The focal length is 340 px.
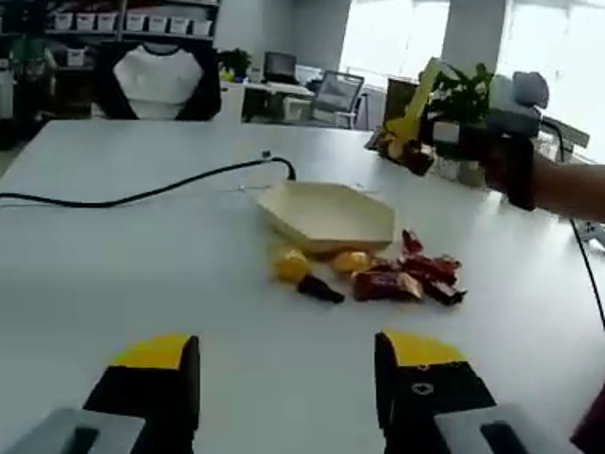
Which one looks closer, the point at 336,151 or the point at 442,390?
the point at 442,390

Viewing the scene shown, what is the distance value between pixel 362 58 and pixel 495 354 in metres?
4.013

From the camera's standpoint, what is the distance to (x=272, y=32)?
181.03 inches

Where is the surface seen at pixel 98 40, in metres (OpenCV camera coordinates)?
(-2.822, -2.488, 3.474)

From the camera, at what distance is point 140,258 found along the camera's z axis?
13.59 inches

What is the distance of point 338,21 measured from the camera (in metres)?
3.893

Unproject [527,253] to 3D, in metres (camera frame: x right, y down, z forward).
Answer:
(0.429, 0.063, 0.540)

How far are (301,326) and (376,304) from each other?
9.5 centimetres

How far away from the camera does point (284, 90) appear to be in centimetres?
283.2

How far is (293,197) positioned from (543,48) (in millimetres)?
2549

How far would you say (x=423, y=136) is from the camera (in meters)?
0.356

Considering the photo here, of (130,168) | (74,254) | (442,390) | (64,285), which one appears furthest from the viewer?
(130,168)

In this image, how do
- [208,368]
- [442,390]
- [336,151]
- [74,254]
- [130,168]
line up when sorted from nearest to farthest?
[442,390] → [208,368] → [74,254] → [130,168] → [336,151]

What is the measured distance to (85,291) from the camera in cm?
27.3

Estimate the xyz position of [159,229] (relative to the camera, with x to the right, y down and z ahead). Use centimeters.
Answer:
(-18.4, 0.6, 40.8)

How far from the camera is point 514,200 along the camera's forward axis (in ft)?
1.028

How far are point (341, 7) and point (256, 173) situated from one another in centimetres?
422.9

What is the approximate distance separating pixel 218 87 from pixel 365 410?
3.710 ft

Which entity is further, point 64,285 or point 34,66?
point 34,66

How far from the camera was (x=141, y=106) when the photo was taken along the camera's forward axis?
0.971 metres

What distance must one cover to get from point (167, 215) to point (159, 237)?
60mm

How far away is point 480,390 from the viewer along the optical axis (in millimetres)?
75

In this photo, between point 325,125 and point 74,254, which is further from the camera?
point 325,125
